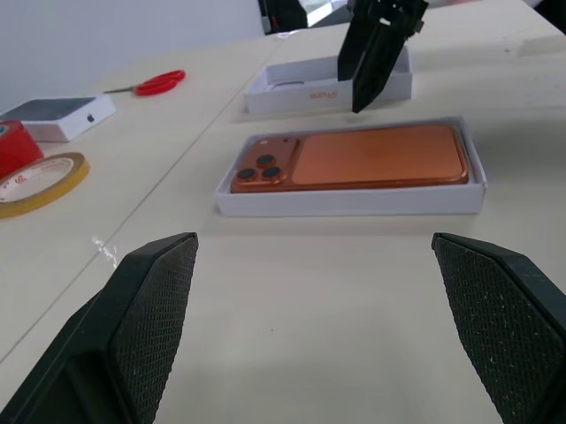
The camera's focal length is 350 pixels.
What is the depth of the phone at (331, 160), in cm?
24.2
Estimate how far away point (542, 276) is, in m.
0.069
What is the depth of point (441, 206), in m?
0.211
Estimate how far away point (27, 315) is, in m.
0.220
